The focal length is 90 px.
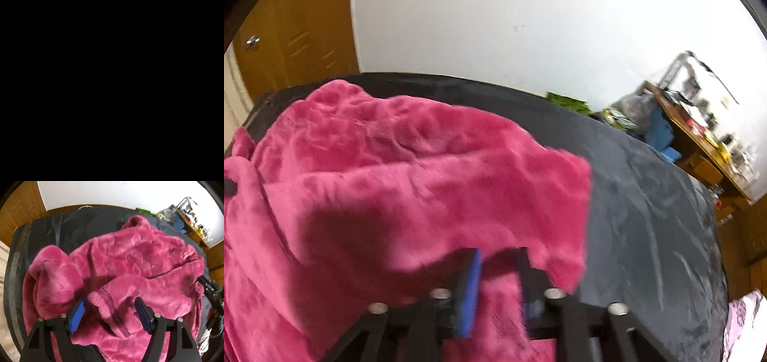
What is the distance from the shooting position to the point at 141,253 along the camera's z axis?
0.176 meters

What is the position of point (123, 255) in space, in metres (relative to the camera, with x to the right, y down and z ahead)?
(0.027, -0.040, 0.172)

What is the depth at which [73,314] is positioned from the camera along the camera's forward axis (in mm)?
76

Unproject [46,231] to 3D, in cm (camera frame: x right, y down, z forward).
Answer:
(-22.6, -15.6, 21.1)

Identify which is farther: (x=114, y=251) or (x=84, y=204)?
(x=84, y=204)

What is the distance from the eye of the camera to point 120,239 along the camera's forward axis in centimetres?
16.5

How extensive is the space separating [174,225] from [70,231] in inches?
64.03

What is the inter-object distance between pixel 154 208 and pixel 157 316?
170.3 cm

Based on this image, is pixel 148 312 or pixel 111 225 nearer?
pixel 148 312

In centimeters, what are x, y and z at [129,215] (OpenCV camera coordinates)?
(7.2, -22.6, 26.3)

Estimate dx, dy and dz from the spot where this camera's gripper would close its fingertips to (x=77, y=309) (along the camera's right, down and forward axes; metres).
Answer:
(-0.037, 0.004, -0.045)

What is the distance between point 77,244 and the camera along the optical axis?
8.11 inches

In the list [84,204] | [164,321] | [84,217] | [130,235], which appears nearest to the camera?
[164,321]

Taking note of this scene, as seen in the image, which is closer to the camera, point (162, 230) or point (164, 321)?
point (164, 321)

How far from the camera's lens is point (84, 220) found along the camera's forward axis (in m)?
0.224

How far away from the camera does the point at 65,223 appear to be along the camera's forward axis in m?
0.215

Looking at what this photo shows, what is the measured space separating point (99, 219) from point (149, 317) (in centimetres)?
28.7

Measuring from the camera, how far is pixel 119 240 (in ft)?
0.542

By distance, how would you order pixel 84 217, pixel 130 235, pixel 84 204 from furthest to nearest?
pixel 84 204 > pixel 84 217 > pixel 130 235

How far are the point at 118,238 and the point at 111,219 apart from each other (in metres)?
0.134

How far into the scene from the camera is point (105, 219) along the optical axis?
23.8cm

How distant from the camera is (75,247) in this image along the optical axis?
0.668 ft

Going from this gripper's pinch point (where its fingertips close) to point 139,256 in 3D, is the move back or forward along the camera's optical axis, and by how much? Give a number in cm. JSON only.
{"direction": "forward", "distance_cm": 4.4}

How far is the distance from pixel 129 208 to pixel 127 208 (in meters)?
0.042

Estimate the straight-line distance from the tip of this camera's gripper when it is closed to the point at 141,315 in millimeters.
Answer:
58

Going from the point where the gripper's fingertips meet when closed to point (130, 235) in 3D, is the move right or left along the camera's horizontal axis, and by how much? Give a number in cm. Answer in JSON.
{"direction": "right", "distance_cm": 4.2}

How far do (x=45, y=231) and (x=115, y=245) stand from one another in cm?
26.2
